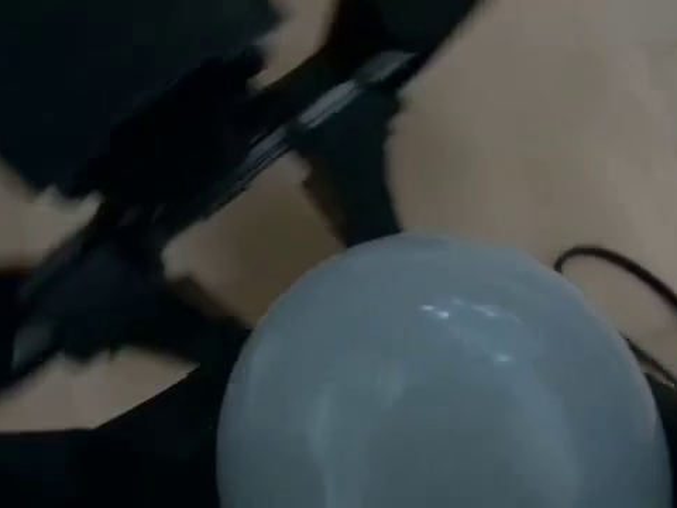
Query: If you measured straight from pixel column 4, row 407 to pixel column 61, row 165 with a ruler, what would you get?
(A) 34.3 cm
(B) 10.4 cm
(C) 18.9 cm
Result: C
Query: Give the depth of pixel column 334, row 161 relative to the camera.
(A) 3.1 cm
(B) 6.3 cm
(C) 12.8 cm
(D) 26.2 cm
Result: C
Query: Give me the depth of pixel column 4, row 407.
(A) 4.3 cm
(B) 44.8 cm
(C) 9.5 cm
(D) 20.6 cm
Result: D
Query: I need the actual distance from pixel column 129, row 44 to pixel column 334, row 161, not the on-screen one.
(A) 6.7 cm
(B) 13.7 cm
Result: A
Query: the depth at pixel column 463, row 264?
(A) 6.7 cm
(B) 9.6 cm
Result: A
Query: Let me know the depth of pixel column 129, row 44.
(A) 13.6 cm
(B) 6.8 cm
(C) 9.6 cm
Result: B
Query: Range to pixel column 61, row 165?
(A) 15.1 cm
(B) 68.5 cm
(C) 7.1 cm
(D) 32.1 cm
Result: C
